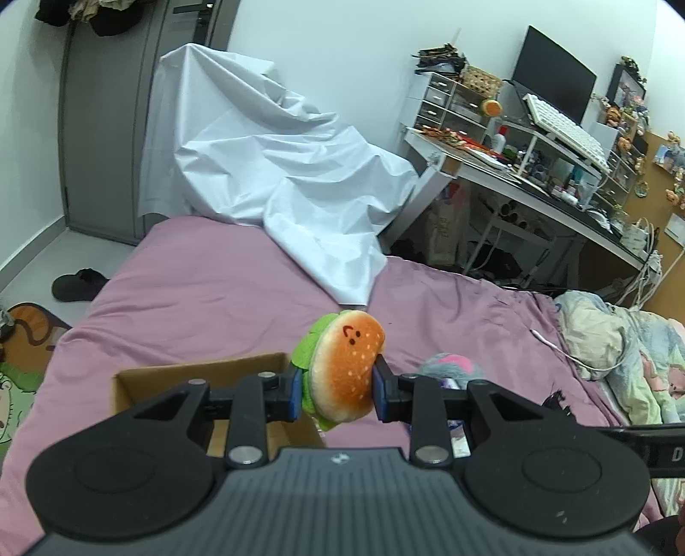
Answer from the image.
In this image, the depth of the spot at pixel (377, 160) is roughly 0.667 m.
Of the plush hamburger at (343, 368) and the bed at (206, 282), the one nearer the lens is the plush hamburger.
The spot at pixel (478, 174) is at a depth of 0.560 m.
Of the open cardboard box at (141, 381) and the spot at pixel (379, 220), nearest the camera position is the open cardboard box at (141, 381).
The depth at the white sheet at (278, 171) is 0.666 m.
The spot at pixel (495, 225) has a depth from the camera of 0.895 m.
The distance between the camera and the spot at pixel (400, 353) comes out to 0.428 m.
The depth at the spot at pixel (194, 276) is 0.438 m.
